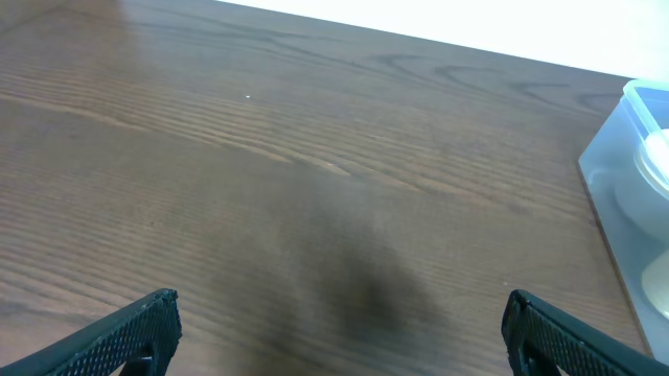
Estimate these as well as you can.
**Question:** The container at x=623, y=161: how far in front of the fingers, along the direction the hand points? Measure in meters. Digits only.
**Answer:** 0.222

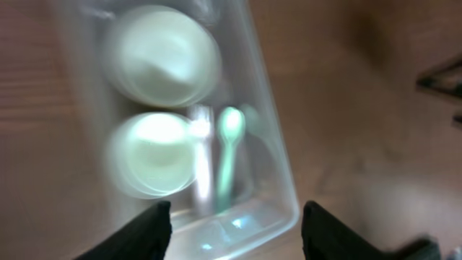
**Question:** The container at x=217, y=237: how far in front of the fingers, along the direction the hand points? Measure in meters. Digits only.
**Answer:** 0.176

